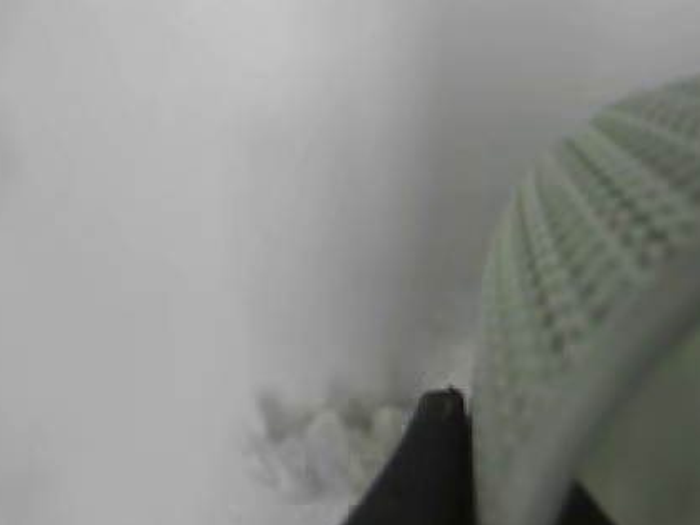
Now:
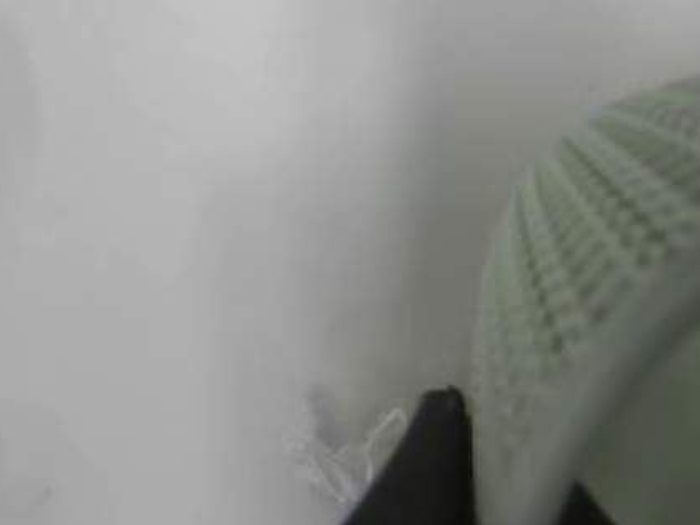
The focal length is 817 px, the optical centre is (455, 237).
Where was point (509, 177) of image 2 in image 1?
[413, 219]
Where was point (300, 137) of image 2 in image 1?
[236, 191]
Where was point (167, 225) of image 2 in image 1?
[127, 266]
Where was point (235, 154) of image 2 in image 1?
[182, 206]
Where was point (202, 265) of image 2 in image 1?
[158, 298]
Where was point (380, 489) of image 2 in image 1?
on the gripper
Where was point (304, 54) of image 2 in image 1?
[236, 124]
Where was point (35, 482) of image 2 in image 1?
[23, 480]
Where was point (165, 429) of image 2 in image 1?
[132, 433]
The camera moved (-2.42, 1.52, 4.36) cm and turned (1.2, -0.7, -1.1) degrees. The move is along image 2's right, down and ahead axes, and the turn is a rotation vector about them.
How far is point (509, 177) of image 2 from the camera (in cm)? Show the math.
Match in image 1: (413, 219)
Lens distortion: small
With the camera's turn undone = (413, 219) rotated by (-1.2, 0.7, 1.1) degrees = (423, 235)
Parallax in x = 423 - 509 = -86 px
Pixels from centre = 423 - 455 = -32 px
Depth = (focal length * move right - pixels from centre * move ahead) / parallax = (817 * (-2.42) - (-32) * 4.36) / (-86) = (-1977.14 - (-139.52)) / (-86) = -1837.62 / (-86) = 21.4 cm
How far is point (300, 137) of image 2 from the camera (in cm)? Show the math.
Match in image 1: (236, 191)
Lens distortion: small
With the camera's turn undone = (236, 191) rotated by (-1.2, 0.7, 1.1) degrees = (248, 204)
Parallax in y = 204 - 137 = 67 px
Pixels from centre = 204 - 237 = -33 px
Depth = (focal length * move down - pixels from centre * move ahead) / parallax = (817 * 1.52 - (-33) * 4.36) / 67 = (1241.84 - (-143.88)) / 67 = 1385.72 / 67 = 20.7 cm
